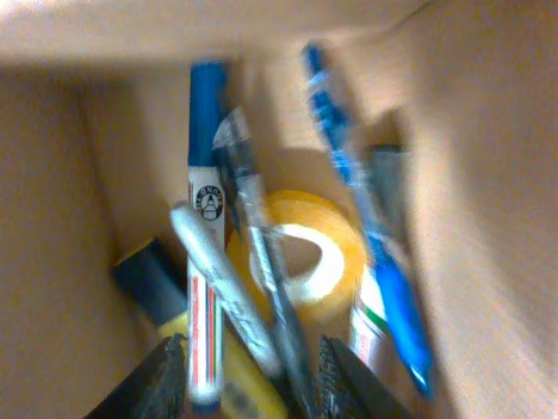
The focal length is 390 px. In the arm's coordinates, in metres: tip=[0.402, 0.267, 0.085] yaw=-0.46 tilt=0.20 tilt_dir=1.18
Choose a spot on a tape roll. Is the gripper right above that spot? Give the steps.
Tape roll: at (309, 220)
Where the gripper would land: (256, 265)
Gap right in the image: about 0.022 m
Gap up in the image: about 0.016 m
Image right, in the arm's axes = (cos(yaw), sin(yaw)) = (cos(-0.46), sin(-0.46)) = (0.896, -0.444)
Image up, in the arm's axes = (-sin(yaw), cos(yaw)) = (0.444, 0.896)
Move = gap right * image right + gap up * image up = 0.022 * (0.896, -0.444) + 0.016 * (0.444, 0.896) = (0.027, 0.005) m
Goal = tip + move = (0.402, 0.267) + (0.027, 0.005) = (0.429, 0.272) m
Length of the move = sqrt(0.027^2 + 0.005^2) = 0.027 m
Lined up (within 0.02 m)? 0.027 >= 0.02, so no
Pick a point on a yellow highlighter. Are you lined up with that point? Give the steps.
Yellow highlighter: at (147, 276)
Where the gripper would land: (256, 265)
Gap right in the image: about -0.047 m
Gap up in the image: about -0.007 m
Image right, in the arm's axes = (cos(yaw), sin(yaw)) = (cos(-0.46), sin(-0.46)) = (0.896, -0.444)
Image up, in the arm's axes = (-sin(yaw), cos(yaw)) = (0.444, 0.896)
Move = gap right * image right + gap up * image up = -0.047 * (0.896, -0.444) + (-0.007) * (0.444, 0.896) = (-0.045, 0.015) m
Goal = tip + move = (0.402, 0.267) + (-0.045, 0.015) = (0.357, 0.282) m
Length of the move = sqrt((-0.045)^2 + 0.015^2) = 0.047 m
Lined up (within 0.02 m)? 0.047 >= 0.02, so no
